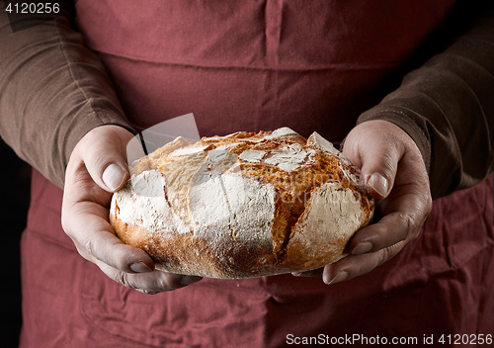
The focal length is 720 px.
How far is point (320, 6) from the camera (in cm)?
67.5
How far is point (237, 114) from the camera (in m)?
0.690
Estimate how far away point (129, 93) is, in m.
0.743
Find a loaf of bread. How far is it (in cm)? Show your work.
Location: (242, 205)
Edge pixels: (110, 211), (370, 199)
Apparent size = sqrt((370 - 110)^2 + (211 - 199)^2) = 260 px
Physical size ≈ 21.0 cm
Depth = focal length * physical size / apparent size = 720 * 21.0 / 260 = 58.2 cm
